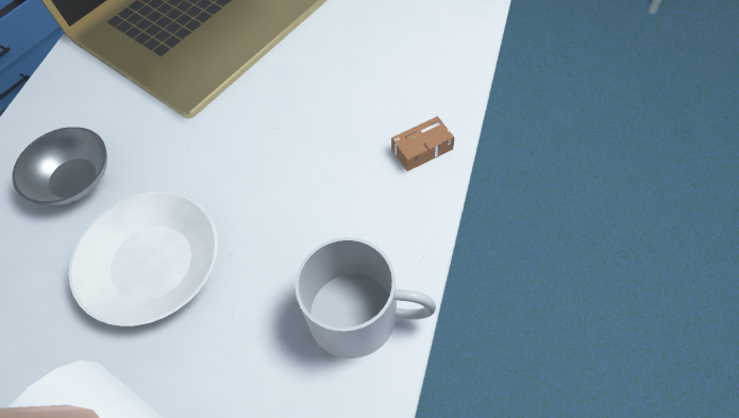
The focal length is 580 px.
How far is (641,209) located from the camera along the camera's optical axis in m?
1.69

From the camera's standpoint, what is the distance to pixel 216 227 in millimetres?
635

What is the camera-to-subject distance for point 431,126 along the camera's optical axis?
25.94 inches

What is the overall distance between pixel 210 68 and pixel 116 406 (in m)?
0.50

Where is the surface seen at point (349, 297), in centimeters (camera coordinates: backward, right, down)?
(-58.2, -2.0, 8.8)

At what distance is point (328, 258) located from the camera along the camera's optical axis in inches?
21.71

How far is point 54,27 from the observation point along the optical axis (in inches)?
77.33

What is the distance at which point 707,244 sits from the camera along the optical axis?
1619 millimetres

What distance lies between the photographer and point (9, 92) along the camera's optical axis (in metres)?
1.94

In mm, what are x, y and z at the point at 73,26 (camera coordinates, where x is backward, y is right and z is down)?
(-783, -399, -247)

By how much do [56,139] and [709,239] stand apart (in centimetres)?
162.8

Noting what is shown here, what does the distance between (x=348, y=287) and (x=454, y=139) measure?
0.22 metres

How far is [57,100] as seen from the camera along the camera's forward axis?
2.430 ft

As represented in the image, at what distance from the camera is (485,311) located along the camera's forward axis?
1.56 m

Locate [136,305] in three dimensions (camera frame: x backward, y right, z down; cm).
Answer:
(-58.6, -23.3, 9.7)
